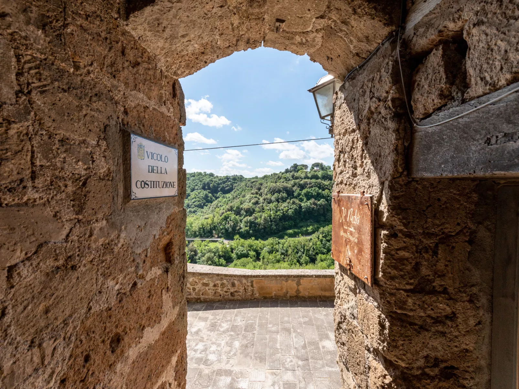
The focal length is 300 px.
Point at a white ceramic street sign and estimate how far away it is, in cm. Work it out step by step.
Position in the image: (153, 169)
Edge pixels: (144, 138), (160, 196)
Size in pixels = sqrt((160 - 144)^2 + (196 - 138)^2) = 60 px
Real size ≈ 40.0 cm
Distance from the camera = focal length * real size / size in pixels = 300 * 40.0 / 60 = 200.0 cm
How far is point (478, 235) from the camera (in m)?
1.99
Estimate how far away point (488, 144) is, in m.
1.51
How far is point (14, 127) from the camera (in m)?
1.30
